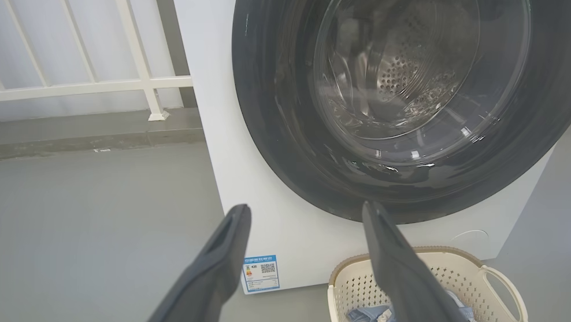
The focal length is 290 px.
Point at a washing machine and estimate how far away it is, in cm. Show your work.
Pixel: (396, 72)
Edge pixels: (203, 125), (568, 125)
Apparent size = 568 - 203 = 365 px
Real size ≈ 51.7 cm
Depth = focal length × real size / apparent size = 290 × 51.7 / 365 = 41.1 cm
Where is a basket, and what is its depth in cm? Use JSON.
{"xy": [460, 271], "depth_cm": 53.2}
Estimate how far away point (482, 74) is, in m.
0.432
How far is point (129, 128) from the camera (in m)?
1.050
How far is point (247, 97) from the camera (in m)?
0.332
